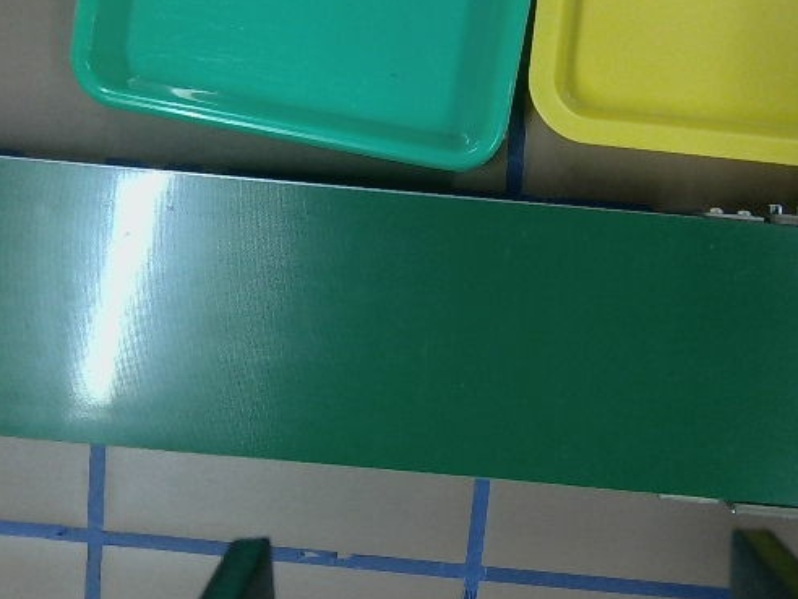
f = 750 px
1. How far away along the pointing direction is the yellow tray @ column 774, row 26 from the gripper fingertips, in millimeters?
302mm along the approach axis.
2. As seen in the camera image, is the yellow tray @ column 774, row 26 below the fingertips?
No.
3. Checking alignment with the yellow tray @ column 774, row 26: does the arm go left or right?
Right, as far as I can tell.
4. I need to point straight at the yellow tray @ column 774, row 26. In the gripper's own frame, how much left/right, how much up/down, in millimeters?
Move the gripper 182mm right and 173mm up.
